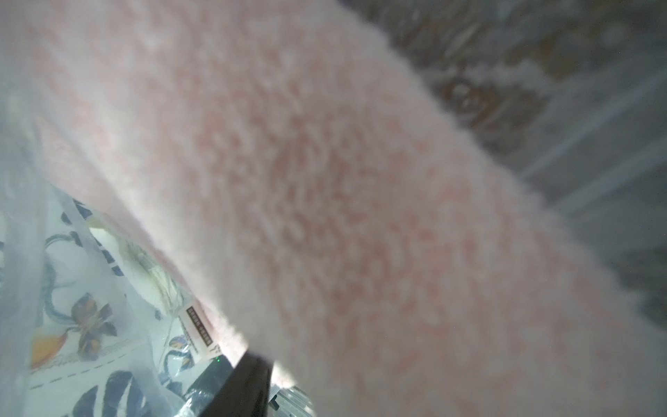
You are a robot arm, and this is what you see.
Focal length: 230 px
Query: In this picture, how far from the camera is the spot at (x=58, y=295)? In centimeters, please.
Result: 44.3 cm
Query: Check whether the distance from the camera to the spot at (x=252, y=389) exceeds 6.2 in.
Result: Nope
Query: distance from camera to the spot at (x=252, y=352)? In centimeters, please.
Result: 8.3 cm
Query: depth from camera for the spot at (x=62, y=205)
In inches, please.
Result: 18.2 in
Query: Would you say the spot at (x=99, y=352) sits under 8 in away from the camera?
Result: Nope
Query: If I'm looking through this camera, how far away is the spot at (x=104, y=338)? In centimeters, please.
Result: 48.0 cm
